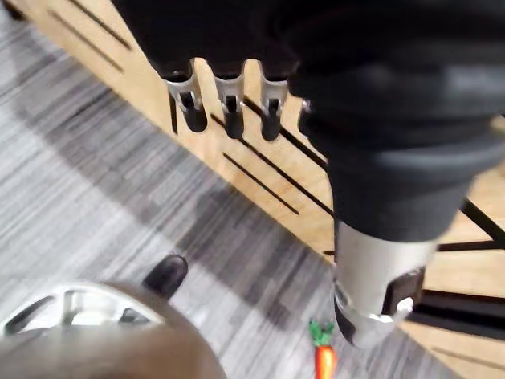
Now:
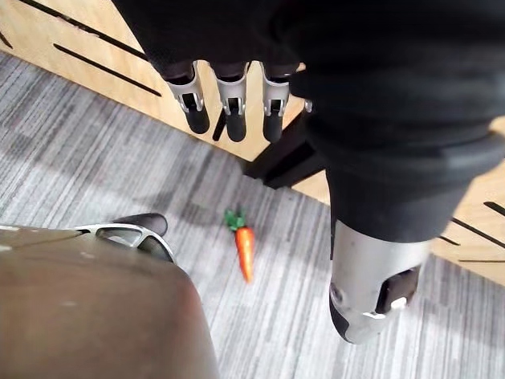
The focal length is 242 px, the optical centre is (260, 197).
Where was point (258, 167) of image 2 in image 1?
hidden
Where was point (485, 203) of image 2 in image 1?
out of view
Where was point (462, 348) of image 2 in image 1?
out of view
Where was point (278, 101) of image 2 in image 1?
on the gripper
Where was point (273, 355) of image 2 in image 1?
out of view
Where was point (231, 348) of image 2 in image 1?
out of view
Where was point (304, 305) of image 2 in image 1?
out of view
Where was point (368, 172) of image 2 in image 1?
on the gripper
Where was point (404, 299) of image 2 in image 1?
on the gripper
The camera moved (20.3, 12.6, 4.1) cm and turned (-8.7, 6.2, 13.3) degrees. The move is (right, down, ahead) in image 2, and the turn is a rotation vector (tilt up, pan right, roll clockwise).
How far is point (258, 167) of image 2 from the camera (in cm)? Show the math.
Same point in image 1: hidden, so can't triangulate
Depth by eye: about 65.6 cm
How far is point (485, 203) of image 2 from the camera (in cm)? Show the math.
Same point in image 1: out of view, so can't triangulate
Depth by eye: about 45.5 cm
